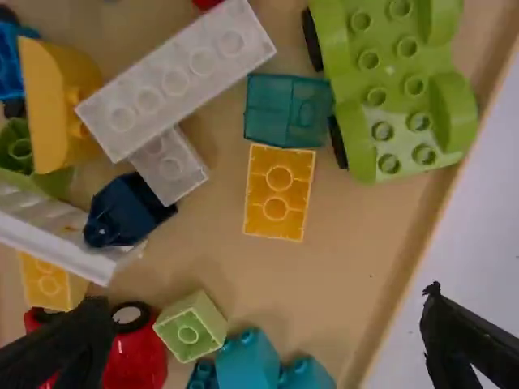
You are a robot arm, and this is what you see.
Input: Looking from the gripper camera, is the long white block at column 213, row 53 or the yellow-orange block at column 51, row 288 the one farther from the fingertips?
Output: yellow-orange block
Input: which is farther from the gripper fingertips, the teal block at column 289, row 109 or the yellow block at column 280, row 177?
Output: teal block
